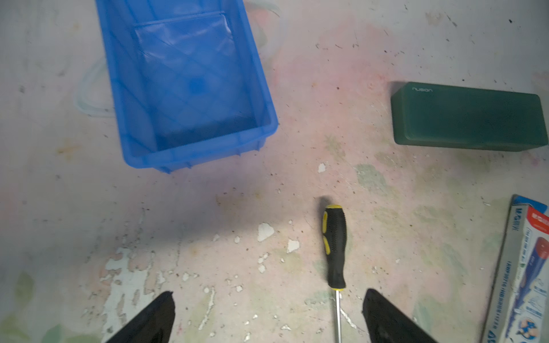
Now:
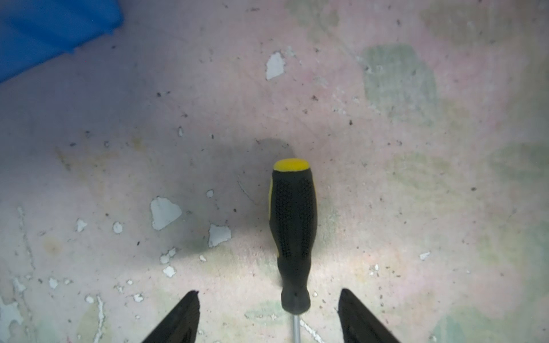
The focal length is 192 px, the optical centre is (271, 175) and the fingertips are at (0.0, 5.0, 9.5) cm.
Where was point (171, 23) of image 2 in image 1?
[281, 148]
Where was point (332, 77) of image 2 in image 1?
[344, 173]
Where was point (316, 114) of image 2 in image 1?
[339, 187]
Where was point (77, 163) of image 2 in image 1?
[224, 202]
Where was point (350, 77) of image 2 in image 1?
[351, 174]
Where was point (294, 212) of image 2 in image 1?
[337, 227]
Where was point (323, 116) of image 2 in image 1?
[342, 188]
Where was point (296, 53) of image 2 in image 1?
[330, 164]
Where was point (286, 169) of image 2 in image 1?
[333, 207]
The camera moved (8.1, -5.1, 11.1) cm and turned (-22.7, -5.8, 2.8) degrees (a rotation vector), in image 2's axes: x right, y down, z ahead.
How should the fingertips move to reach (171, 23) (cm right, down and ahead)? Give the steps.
Same point in image 1: (281, 148)
Lens distortion: small
Corrected for the turn = (281, 148) rotated by (22.7, 5.8, -2.8) degrees = (300, 59)
Disparity in x = 300 − 171 = 129 px
Pixels from centre = 300 − 271 = 29 px
Depth = (focal length × move right − pixels from centre × move ahead) / disparity = (192 × 8.1 − 29 × 11.1) / 129 = (1555.2 − 321.9) / 129 = 1233.3 / 129 = 9.6 cm
Right of the camera ≈ -5.0 cm
Down from the camera ≈ -7.2 cm
From the fingertips = (right, down, depth) − fingertips = (-5.0, -7.2, 9.6) − (0.0, 5.0, 9.5) = (-5.0, -12.2, 0.1) cm
Between the fingers? no
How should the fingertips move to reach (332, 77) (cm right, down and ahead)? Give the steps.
Same point in image 1: (344, 173)
Lens distortion: small
Corrected for the turn = (344, 173) rotated by (22.7, 5.8, -2.8) degrees = (374, 85)
Disparity in x = 374 − 332 = 42 px
Pixels from centre = 374 − 271 = 103 px
Depth = (focal length × move right − pixels from centre × move ahead) / disparity = (192 × 8.1 − 103 × 11.1) / 42 = (1555.2 − 1143.3) / 42 = 411.9 / 42 = 9.8 cm
Right of the camera ≈ 3.1 cm
Down from the camera ≈ -4.7 cm
From the fingertips = (right, down, depth) − fingertips = (3.1, -4.7, 9.8) − (0.0, 5.0, 9.5) = (3.1, -9.7, 0.3) cm
Between the fingers? no
